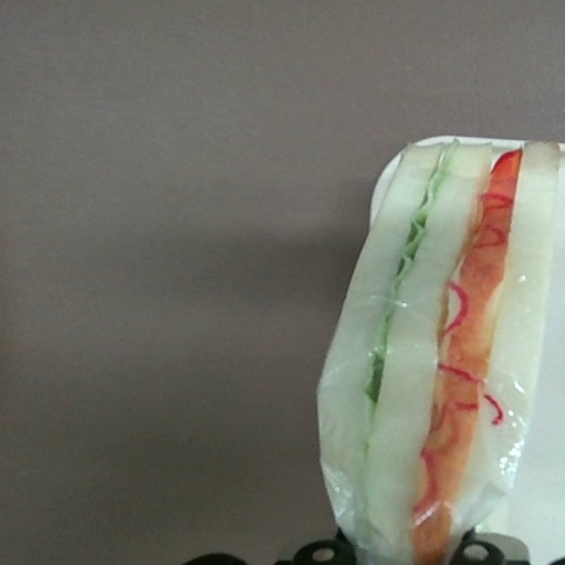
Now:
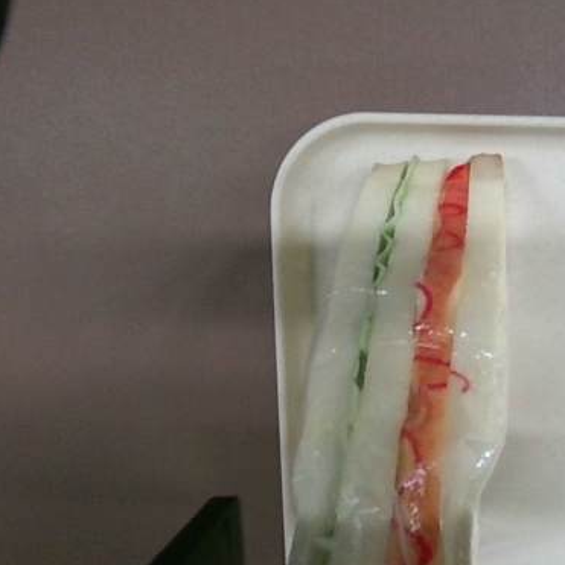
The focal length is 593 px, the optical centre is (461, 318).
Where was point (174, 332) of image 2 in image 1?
[276, 305]
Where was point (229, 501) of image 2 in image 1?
on the gripper
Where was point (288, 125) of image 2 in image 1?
[381, 142]
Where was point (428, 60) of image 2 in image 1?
[497, 95]
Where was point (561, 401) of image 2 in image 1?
out of view
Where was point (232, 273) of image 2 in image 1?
[328, 258]
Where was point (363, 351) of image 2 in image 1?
moved
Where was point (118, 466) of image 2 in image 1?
[222, 413]
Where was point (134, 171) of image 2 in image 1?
[253, 173]
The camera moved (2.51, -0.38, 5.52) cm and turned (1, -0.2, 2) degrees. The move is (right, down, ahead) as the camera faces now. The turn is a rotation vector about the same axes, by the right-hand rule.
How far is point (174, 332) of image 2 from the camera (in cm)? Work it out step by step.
Match in image 1: (276, 305)
Lens distortion: small
With the camera's turn undone = (276, 305) rotated by (-1, 0.2, -2) degrees = (278, 322)
Shift in x = 278 − 174 = 104 px
Pixels from centre = 278 − 461 = -183 px
Depth = (focal length × move right − pixels from centre × move ahead) ÷ shift = (593 × 2.51 − (-183) × 5.52) ÷ 104 = (1488.43 − (-1010.16)) ÷ 104 = 2498.59 ÷ 104 = 24.0 cm
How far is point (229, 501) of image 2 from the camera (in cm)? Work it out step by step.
Match in image 1: it moves with the camera, so can't triangulate
Depth by eye ≈ 14.2 cm
